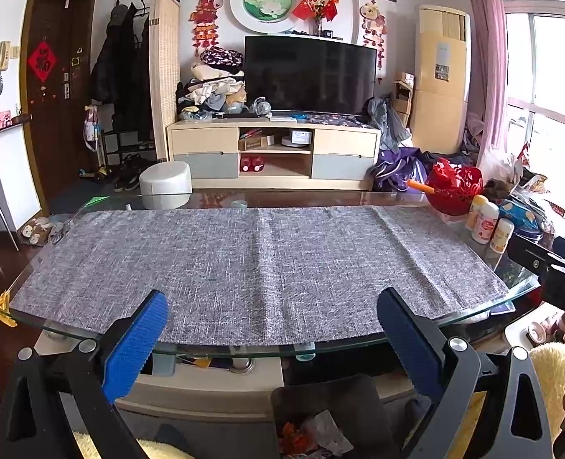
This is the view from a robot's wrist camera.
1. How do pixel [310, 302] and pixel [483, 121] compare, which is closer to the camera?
Pixel [310, 302] is the nearer one.
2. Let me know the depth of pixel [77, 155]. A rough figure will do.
Maybe 179 cm.
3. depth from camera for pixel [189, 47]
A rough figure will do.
Approximately 165 cm.
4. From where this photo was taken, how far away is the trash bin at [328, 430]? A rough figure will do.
Approximately 45 cm.
